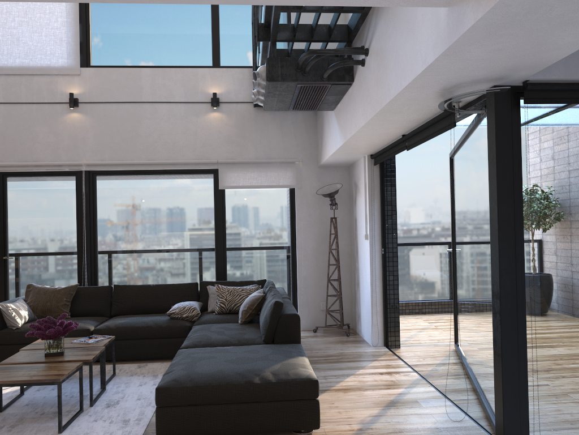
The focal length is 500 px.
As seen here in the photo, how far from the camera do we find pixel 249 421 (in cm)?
305

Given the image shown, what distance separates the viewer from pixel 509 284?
2810mm

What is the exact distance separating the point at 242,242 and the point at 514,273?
3980 millimetres

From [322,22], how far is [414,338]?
3648 mm

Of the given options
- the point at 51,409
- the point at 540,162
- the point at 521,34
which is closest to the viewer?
the point at 521,34

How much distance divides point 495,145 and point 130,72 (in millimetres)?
4791

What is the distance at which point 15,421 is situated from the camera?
3.43 metres

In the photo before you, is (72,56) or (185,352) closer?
(185,352)

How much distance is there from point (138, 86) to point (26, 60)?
4.46 ft

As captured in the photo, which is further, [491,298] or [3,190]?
[3,190]

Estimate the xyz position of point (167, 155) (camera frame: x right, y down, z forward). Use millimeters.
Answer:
(-1511, -860, 6190)

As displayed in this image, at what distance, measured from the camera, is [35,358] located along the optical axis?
12.3 ft

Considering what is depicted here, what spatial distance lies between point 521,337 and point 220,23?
17.1 feet

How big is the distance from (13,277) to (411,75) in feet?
17.9

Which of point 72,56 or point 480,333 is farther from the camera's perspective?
point 72,56

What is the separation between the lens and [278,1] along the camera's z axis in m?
2.09

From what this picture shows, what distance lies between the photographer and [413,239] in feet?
139

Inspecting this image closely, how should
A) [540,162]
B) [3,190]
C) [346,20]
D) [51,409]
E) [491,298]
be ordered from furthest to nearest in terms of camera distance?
1. [3,190]
2. [346,20]
3. [51,409]
4. [491,298]
5. [540,162]

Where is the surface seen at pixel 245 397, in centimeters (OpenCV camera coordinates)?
(-27, 105, 304)

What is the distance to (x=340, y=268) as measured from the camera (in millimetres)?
6349

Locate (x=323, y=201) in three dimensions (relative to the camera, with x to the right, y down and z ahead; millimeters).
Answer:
(426, -294, 6342)

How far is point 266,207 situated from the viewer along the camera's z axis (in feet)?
20.9

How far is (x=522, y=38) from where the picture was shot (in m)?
2.11
